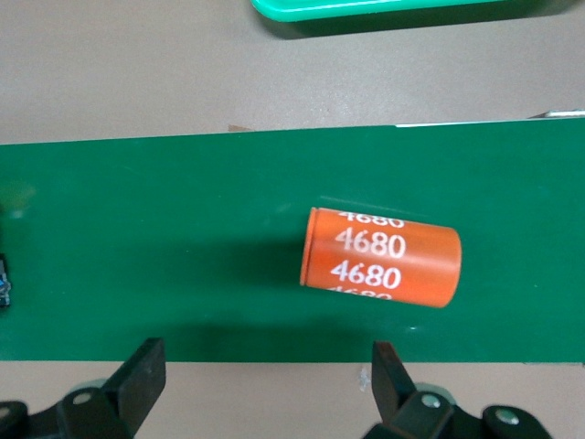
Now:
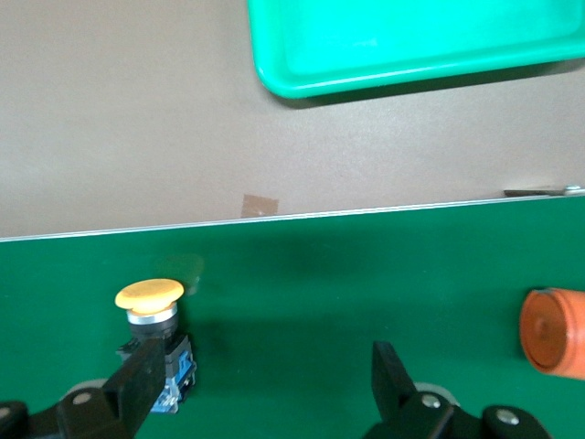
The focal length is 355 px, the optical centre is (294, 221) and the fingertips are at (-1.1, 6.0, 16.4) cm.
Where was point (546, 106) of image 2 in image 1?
[531, 47]
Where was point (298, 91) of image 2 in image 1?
[289, 14]
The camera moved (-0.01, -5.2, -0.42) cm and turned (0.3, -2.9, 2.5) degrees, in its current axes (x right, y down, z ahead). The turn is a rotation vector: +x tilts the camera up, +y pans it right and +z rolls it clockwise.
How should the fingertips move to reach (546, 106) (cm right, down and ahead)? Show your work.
In image 1: (531, 47)
Lens distortion: small
Without the rotation = (531, 47) rotated by (-0.3, 2.9, -2.5) degrees = (549, 32)
Disparity in y = 32 - 106 = -74 px
Pixels from centre = 32 - 221 = -189 px
Depth = (focal length * move down - pixels from centre * move ahead) / disparity = (355 * (-5.2) - (-189) * (-0.42)) / (-74) = (-1846 - 79.38) / (-74) = -1925.38 / (-74) = 26.0 cm
Right of the camera ≈ 18.6 cm
Down from the camera ≈ -8.5 cm
Offset = (right, down, depth) - fingertips = (18.6, -8.5, 26.0) - (-1.1, 6.0, 16.4) = (19.7, -14.5, 9.6) cm
Between the fingers? no
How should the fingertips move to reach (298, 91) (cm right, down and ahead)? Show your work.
In image 1: (289, 14)
Lens distortion: small
Without the rotation = (289, 14) rotated by (-0.3, 2.9, -2.5) degrees = (298, 17)
Disparity in y = 17 - 91 = -74 px
Pixels from centre = 17 - 221 = -204 px
Depth = (focal length * move down - pixels from centre * move ahead) / disparity = (355 * (-5.2) - (-204) * (-0.42)) / (-74) = (-1846 - 85.68) / (-74) = -1931.68 / (-74) = 26.1 cm
Right of the camera = (x - centre x) * depth / focal length = (298 - 294) * 26.1 / 355 = 0.3 cm
Down from the camera = (y - centre y) * depth / focal length = (91 - 221) * 26.1 / 355 = -9.6 cm
Offset = (right, down, depth) - fingertips = (0.3, -9.6, 26.1) - (-1.1, 6.0, 16.4) = (1.4, -15.6, 9.7) cm
Between the fingers? no
